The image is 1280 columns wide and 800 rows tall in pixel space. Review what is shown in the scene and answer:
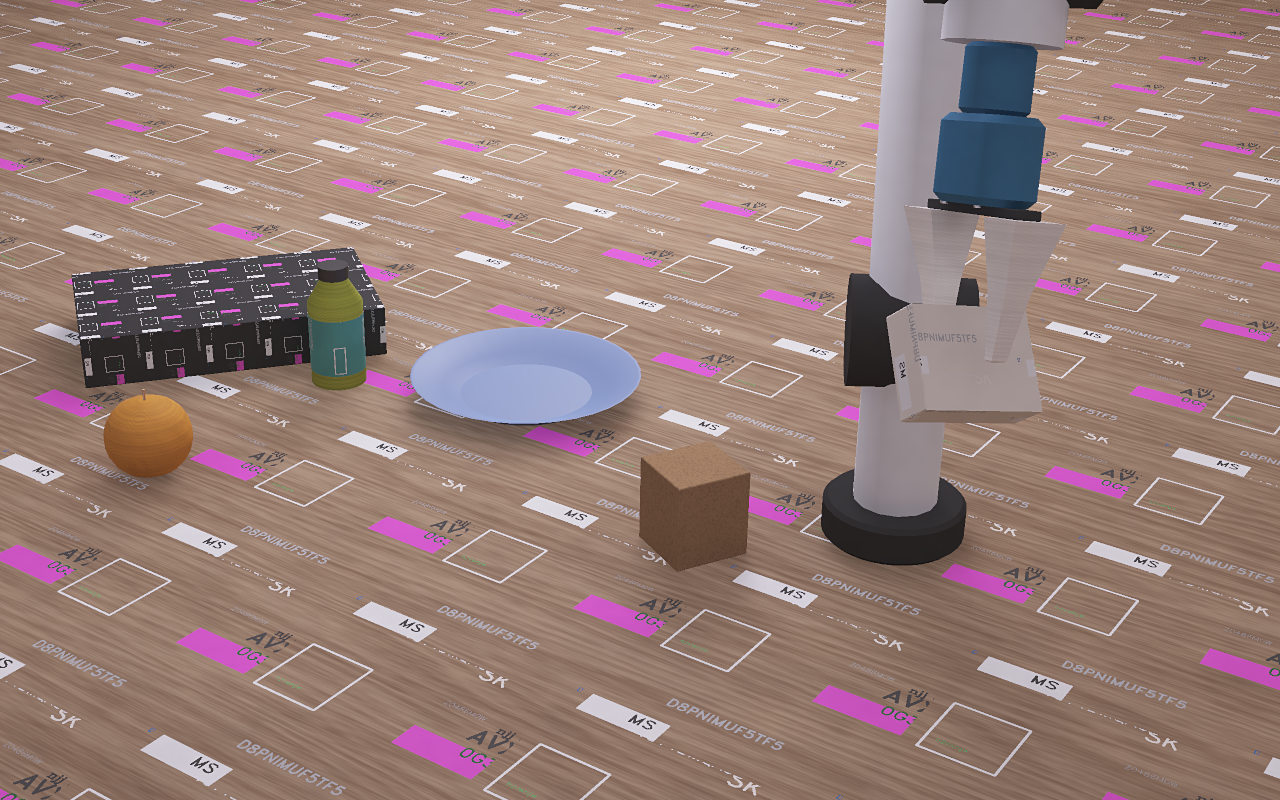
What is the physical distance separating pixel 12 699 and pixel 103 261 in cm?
89.5

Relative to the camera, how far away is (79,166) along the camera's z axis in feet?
7.946

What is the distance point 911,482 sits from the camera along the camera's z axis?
1.507 m

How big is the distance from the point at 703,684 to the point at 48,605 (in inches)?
20.83

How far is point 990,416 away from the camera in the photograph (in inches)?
43.20

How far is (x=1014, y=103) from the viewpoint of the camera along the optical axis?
1058mm

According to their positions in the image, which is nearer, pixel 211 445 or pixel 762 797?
pixel 762 797

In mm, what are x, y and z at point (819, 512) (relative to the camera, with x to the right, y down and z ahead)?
(159, 100, 1596)

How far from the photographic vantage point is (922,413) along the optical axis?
3.511 feet

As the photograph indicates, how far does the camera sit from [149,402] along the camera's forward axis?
160.8cm

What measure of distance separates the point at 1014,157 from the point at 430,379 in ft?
2.845

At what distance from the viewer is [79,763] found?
125.2 cm

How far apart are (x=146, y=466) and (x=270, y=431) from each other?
15.0 cm

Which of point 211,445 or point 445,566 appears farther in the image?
point 211,445

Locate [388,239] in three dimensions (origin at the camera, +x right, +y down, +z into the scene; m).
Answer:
(-0.307, -0.196, 2.193)

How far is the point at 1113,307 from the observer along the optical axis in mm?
2040
